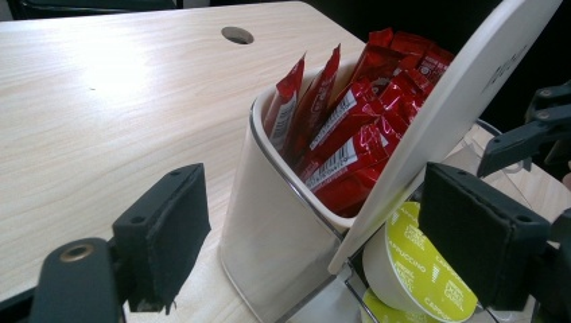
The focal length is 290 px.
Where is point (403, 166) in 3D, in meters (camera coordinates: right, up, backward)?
(0.026, -0.001, -0.065)

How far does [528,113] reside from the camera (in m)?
0.187

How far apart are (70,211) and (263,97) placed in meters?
0.174

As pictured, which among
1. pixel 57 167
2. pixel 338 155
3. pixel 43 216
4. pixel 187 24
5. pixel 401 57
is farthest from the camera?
pixel 187 24

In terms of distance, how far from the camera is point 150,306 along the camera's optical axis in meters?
0.068

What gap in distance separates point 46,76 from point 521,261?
0.369 meters

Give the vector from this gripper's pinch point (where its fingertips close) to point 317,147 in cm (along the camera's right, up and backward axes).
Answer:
(0.6, 1.5, -3.4)

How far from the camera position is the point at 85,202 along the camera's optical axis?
21.4cm

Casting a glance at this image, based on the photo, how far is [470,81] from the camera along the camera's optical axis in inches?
2.82

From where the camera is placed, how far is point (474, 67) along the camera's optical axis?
0.069 metres

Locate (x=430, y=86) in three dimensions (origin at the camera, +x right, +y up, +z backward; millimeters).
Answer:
(84, 43, -168)

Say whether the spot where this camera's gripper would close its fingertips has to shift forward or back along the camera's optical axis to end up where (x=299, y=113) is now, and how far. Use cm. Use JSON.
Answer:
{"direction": "forward", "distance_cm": 3.3}

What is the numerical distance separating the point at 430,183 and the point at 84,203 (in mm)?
230

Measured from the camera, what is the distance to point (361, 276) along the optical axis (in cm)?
14.9

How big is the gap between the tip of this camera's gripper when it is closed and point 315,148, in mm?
38

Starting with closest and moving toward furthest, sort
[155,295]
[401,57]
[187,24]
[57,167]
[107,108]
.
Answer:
1. [155,295]
2. [401,57]
3. [57,167]
4. [107,108]
5. [187,24]

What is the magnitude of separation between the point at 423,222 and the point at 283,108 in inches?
2.49

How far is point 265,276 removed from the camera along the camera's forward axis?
0.161 m

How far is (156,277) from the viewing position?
0.067m

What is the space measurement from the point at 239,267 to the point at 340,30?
524 millimetres

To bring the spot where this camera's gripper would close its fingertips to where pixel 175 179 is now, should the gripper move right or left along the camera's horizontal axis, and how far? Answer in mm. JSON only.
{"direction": "left", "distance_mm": 42}

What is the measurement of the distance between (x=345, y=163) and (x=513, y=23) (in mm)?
67

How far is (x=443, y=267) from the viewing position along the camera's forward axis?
132 mm

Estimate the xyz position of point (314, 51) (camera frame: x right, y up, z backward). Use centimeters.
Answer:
(4.7, 18.2, -48.1)

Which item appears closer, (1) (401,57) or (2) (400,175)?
(2) (400,175)

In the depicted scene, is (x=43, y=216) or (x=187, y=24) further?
(x=187, y=24)
